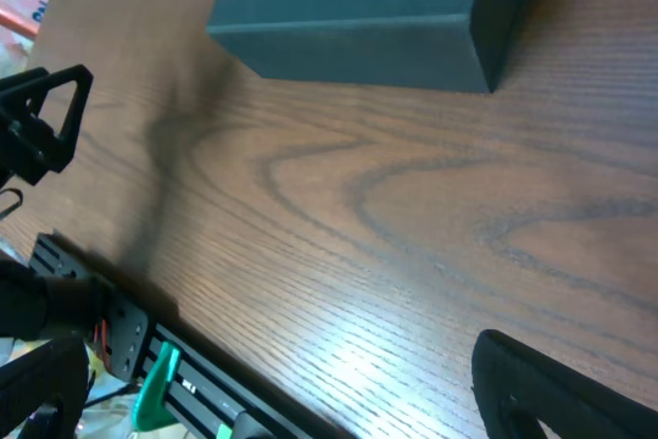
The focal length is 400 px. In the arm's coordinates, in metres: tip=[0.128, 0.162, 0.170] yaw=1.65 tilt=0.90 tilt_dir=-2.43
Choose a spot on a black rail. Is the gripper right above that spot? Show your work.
Black rail: at (120, 329)
Spot straight below the gripper: (456, 337)
Gap right in the picture ≈ -0.303 m
Gap up in the picture ≈ -0.002 m
Picture right, in the arm's axes = (cos(yaw), sin(yaw)) = (cos(1.65), sin(1.65)) = (-0.079, 0.997)
Picture up, in the arm's axes = (-sin(yaw), cos(yaw)) = (-0.997, -0.079)
Move = gap right × picture right + gap up × picture up = -0.303 × (-0.079, 0.997) + (-0.002) × (-0.997, -0.079) = (0.026, -0.302) m
New position = tip + move = (0.128, 0.162) + (0.026, -0.302) = (0.154, -0.140) m
Distance to move = √(0.026² + (-0.302)²) = 0.303 m
Lined up (within 0.02 m)? 0.303 ≥ 0.02, so no
